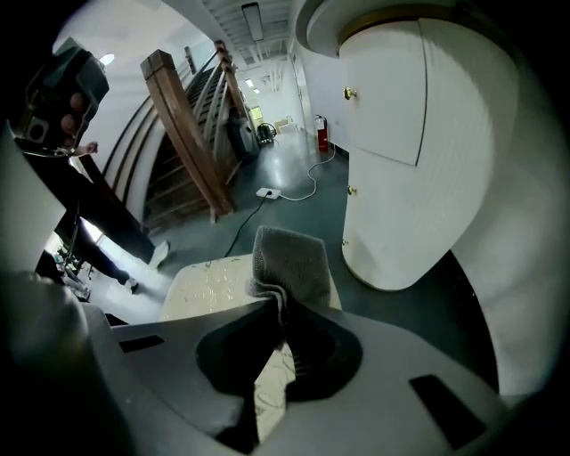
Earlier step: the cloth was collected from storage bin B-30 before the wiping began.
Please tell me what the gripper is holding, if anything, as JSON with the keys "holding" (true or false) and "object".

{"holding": true, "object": "grey cloth"}

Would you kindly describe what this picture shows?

A wide-angle view shows a gripper holding a grey cloth above a light-coloured surface, with a curved white cabinet on the right, a staircase on the left and a long hallway behind.

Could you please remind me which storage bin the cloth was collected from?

Bin B-30

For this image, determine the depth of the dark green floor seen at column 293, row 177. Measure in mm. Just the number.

1278

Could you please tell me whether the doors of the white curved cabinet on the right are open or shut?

The doors of the white curved cabinet are shut.

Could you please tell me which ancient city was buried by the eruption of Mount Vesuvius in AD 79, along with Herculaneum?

Pompeii

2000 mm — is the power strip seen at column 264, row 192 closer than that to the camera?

Yes

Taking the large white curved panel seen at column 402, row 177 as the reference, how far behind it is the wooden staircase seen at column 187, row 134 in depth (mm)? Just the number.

430

